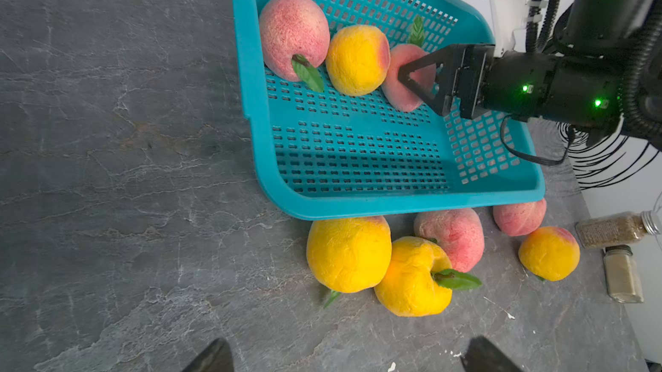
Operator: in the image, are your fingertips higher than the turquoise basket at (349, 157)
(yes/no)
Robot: no
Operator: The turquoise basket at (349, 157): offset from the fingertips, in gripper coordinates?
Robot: 0.2 cm to the right, 3.4 cm down, 25.3 cm forward
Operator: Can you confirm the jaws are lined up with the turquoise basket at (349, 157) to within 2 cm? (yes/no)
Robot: no
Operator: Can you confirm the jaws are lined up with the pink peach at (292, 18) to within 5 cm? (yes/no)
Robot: no
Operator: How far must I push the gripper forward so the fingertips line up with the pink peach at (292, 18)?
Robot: 23.6 cm
